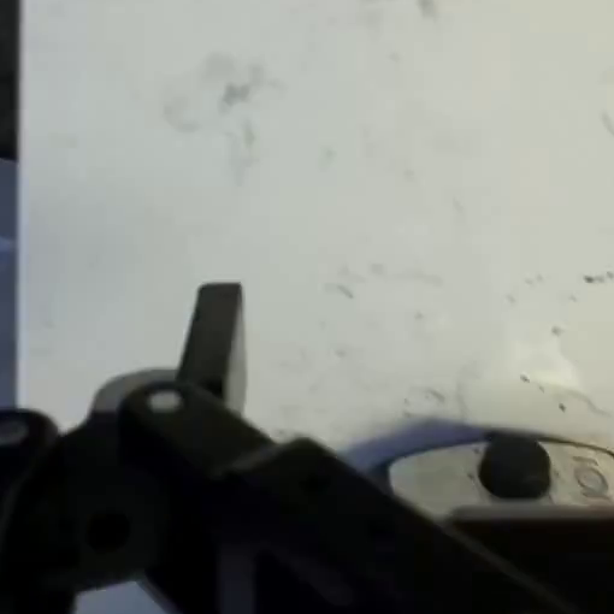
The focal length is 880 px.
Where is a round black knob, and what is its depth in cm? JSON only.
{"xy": [513, 467], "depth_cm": 35.5}
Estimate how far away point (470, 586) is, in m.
0.074
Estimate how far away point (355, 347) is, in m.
0.377
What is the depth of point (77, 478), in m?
0.110
